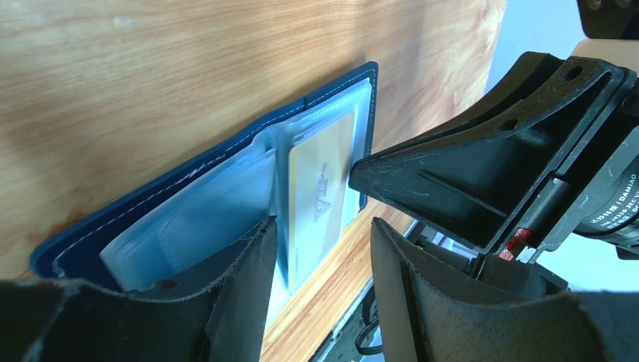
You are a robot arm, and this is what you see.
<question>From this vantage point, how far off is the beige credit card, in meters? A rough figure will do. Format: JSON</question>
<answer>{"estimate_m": 0.15}</answer>
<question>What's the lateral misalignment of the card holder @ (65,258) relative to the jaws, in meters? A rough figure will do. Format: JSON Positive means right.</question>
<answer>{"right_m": -0.07}</answer>
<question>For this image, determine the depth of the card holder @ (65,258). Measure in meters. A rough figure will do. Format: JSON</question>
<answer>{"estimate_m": 0.08}</answer>
